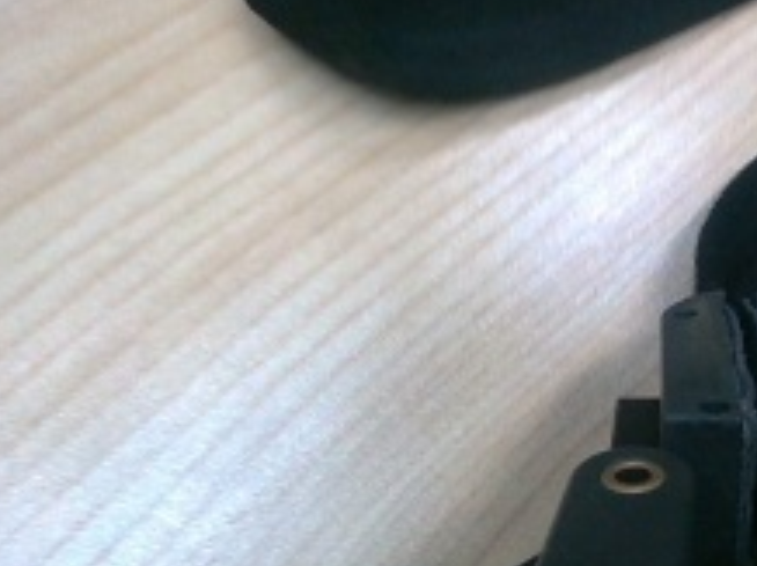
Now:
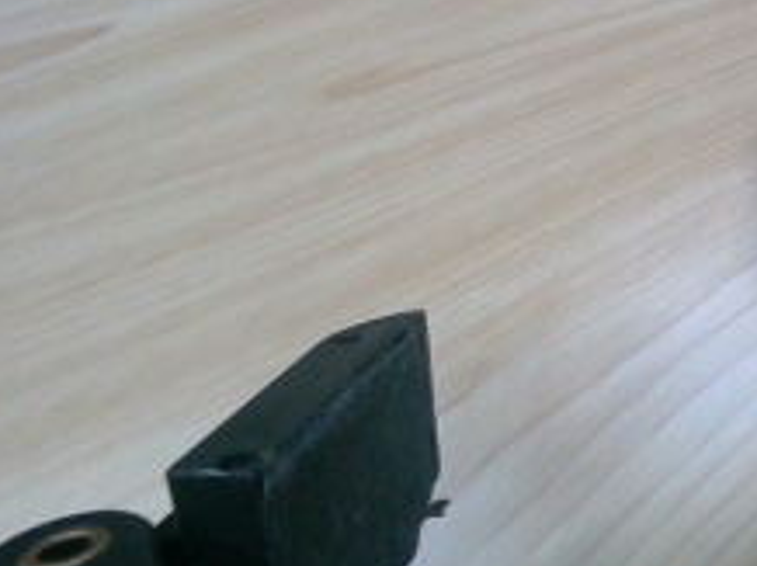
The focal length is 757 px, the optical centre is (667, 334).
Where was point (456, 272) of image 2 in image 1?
out of view
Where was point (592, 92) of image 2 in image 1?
out of view
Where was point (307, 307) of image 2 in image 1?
out of view
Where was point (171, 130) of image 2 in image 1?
out of view
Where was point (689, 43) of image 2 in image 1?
out of view
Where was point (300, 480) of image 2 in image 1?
on the gripper
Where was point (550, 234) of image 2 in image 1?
out of view
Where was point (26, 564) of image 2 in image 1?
on the gripper
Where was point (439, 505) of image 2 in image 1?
out of view
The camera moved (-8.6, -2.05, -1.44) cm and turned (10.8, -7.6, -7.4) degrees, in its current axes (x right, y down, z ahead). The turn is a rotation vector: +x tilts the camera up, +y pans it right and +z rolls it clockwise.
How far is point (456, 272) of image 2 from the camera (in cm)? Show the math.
In image 1: out of view, so can't triangulate
Depth ≈ 15.7 cm
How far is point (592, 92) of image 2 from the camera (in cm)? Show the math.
In image 1: out of view, so can't triangulate
Depth ≈ 19.3 cm
